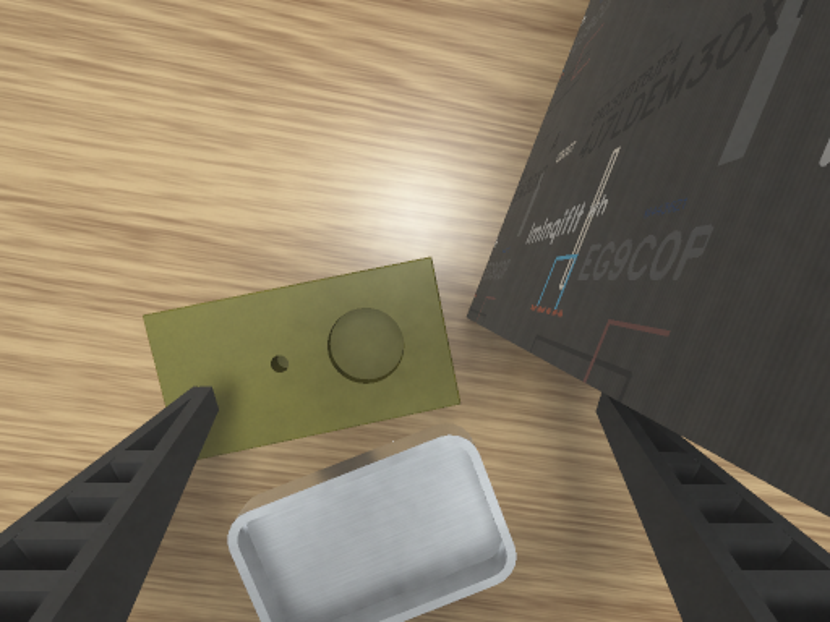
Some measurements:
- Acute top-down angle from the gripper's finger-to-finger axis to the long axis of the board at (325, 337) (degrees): 12
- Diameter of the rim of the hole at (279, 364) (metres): 0.005
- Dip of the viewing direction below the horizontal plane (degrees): 85
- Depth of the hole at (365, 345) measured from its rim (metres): 0.005
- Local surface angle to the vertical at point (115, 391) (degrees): 90
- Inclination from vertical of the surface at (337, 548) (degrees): 90
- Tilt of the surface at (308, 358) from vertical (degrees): 90
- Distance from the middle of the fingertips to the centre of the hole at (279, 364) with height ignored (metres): 0.036
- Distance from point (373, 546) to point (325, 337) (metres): 0.067
